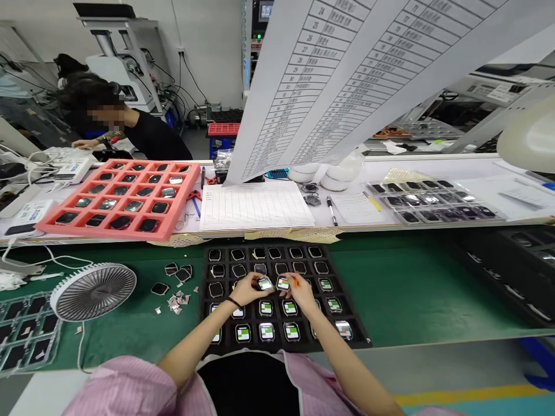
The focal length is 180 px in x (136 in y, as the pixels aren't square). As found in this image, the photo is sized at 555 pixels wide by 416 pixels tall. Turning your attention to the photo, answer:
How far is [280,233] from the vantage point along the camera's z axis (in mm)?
507

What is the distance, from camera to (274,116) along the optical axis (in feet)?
0.475

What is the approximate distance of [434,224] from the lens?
58.9 centimetres

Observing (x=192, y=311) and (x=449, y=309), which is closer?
(x=192, y=311)

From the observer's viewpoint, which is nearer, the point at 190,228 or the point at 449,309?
the point at 190,228

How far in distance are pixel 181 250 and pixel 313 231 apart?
1.651 ft

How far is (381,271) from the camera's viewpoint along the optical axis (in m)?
0.687

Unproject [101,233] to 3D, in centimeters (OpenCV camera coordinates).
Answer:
(-41.2, 7.9, 36.1)

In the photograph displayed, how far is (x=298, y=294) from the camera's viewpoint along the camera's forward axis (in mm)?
455

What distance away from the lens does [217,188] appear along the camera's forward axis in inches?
21.73

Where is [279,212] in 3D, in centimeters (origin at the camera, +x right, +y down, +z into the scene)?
(0.3, 1.6, 51.9)

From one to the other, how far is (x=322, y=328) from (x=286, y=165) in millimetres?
434

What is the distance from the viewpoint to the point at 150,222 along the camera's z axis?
40.0cm

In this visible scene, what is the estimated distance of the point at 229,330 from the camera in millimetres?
460

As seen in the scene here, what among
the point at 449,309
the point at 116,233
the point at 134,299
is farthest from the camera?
the point at 449,309

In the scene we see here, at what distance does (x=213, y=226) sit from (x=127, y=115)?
1019mm

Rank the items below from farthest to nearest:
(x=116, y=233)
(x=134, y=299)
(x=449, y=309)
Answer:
(x=449, y=309) > (x=134, y=299) > (x=116, y=233)

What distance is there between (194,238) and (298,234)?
0.288 m

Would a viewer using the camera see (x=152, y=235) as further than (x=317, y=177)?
No

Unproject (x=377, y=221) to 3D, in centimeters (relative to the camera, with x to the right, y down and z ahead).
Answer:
(26.1, 4.7, 55.7)

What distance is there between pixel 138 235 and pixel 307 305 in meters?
0.442

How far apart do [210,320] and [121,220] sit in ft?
1.200

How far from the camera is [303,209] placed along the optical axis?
0.543 meters
